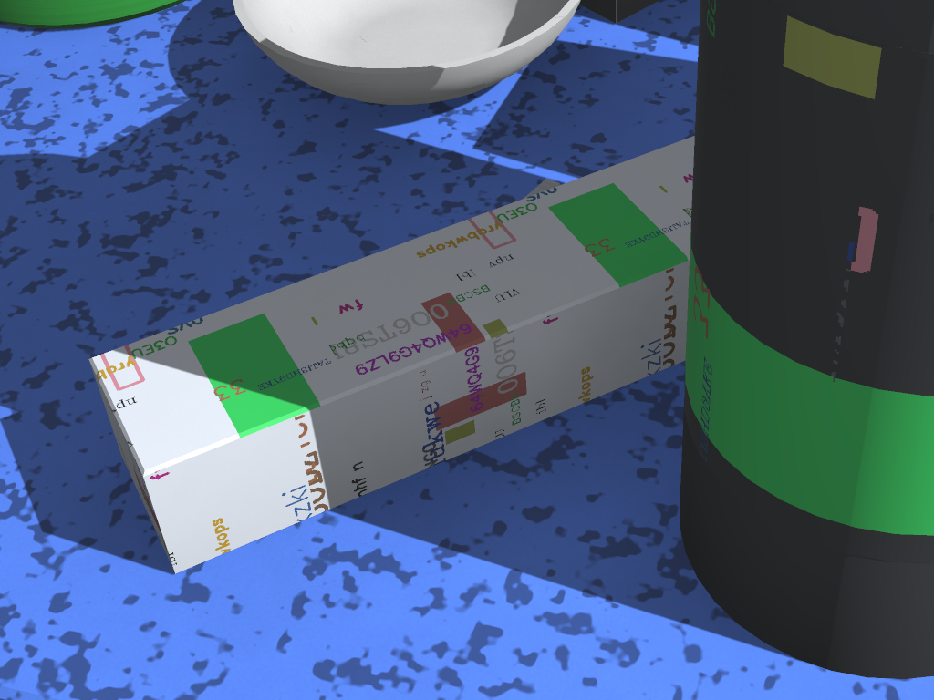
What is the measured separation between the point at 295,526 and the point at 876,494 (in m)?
0.146

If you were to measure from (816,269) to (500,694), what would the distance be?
12.5 centimetres

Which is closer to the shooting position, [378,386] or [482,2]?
[378,386]

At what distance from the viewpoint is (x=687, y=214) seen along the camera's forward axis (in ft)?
1.248

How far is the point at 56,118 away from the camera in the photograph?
0.500m

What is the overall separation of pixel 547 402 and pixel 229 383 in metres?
0.082

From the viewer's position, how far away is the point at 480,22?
518mm

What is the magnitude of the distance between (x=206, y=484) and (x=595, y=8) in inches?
10.24

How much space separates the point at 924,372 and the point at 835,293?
22 millimetres

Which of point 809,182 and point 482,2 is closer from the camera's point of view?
point 809,182

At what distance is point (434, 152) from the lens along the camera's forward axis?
1.542 feet

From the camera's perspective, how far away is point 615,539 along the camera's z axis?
1.152ft

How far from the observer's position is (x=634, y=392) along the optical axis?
0.386 meters

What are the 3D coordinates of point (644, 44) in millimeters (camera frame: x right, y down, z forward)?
(61, -105, 508)

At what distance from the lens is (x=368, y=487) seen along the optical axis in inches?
14.36

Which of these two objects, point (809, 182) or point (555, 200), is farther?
point (555, 200)

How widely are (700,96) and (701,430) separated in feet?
0.251

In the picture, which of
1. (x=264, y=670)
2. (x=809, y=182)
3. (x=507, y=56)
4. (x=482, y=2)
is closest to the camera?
(x=809, y=182)

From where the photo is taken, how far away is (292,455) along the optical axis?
346 mm

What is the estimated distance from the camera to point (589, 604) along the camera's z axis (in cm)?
33.8

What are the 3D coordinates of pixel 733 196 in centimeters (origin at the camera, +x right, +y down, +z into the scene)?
(4.7, -2.7, 26.0)

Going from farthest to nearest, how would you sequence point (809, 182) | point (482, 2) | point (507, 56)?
point (482, 2) > point (507, 56) > point (809, 182)

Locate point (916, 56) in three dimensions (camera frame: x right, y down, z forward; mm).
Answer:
(66, -43, 216)
